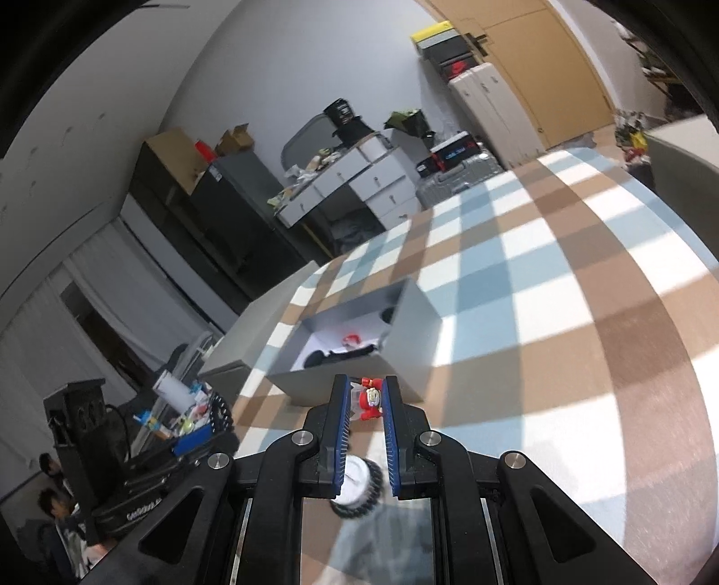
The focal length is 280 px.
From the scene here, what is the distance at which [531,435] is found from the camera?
0.14 meters

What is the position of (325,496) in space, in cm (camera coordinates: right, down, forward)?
(-1.2, 5.3, 6.7)

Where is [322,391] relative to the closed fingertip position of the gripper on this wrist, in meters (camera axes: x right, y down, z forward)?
(-0.046, 0.044, 0.142)

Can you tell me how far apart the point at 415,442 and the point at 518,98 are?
2.21 m

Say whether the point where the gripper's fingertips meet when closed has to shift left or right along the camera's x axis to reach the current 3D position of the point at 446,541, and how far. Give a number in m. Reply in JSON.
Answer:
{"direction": "right", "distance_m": 0.016}

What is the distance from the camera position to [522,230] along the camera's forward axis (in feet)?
0.97

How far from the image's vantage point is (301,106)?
5.566 ft

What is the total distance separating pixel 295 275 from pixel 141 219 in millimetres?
2964

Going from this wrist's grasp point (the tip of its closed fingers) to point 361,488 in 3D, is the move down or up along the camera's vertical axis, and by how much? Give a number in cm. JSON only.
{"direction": "down", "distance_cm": 9.5}

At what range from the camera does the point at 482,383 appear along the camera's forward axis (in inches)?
7.58

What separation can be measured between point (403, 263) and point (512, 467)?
415 mm

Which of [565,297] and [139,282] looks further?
[139,282]

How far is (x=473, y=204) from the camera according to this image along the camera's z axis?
1.459 feet

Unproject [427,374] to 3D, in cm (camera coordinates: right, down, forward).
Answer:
(5.2, 5.3, 23.0)

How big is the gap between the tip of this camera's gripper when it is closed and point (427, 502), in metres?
0.10

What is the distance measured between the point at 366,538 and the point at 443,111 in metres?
2.16

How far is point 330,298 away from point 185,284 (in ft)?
9.84

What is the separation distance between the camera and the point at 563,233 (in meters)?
0.24

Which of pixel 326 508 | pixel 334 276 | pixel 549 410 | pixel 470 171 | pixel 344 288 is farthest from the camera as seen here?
pixel 470 171

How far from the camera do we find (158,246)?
8.065 ft

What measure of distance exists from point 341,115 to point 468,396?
1735 millimetres

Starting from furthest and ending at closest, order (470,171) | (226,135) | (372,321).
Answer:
(226,135)
(470,171)
(372,321)

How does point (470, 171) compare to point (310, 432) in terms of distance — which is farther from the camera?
point (470, 171)

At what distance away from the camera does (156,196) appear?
2030 mm

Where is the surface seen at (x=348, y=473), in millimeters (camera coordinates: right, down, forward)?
(-15, 127, 191)

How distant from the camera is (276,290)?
2.649 feet

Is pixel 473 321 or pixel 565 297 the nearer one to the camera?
pixel 565 297
